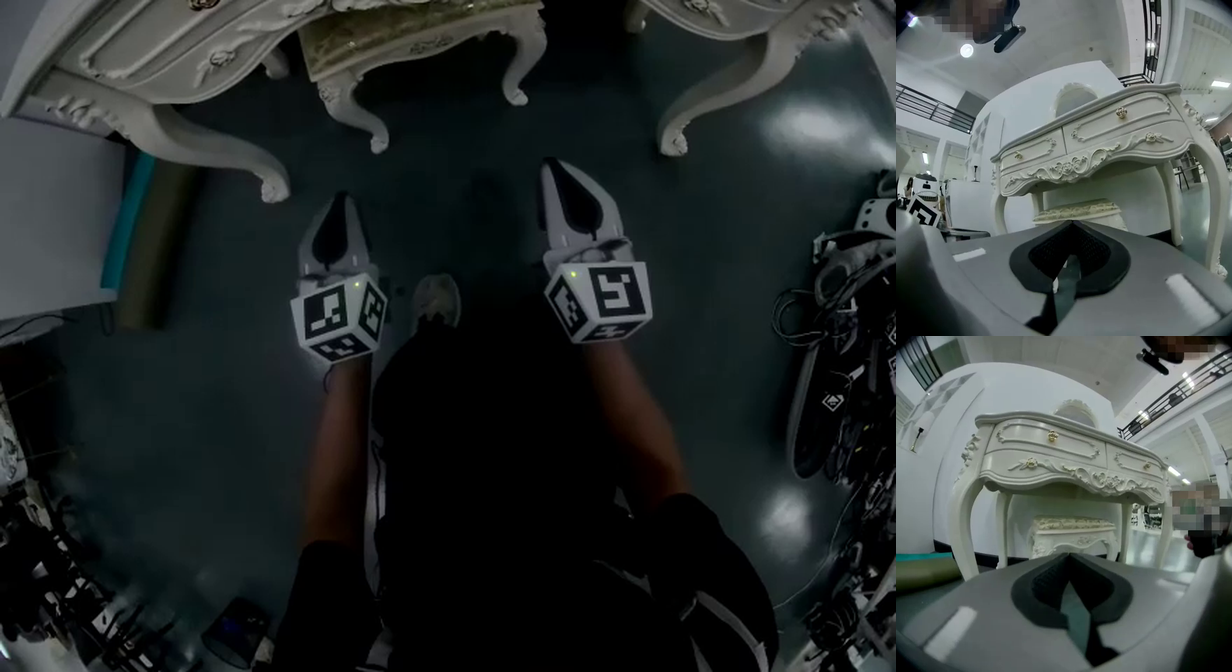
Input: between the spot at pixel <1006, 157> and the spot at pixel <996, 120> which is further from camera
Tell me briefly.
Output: The spot at pixel <996, 120>.
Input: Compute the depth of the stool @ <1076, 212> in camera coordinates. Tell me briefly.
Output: Looks like 34.0 cm.
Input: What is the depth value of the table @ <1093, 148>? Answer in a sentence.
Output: I'd estimate 27.8 cm.
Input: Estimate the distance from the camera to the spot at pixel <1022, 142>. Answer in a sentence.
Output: That's 41.2 cm.
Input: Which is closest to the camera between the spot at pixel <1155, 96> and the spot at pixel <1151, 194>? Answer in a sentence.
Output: The nearer one is the spot at pixel <1155, 96>.
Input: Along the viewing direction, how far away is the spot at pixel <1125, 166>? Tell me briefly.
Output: 50.0 cm or so.
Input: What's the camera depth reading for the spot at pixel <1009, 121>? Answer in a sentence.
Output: The camera is 135.0 cm from the spot at pixel <1009, 121>.
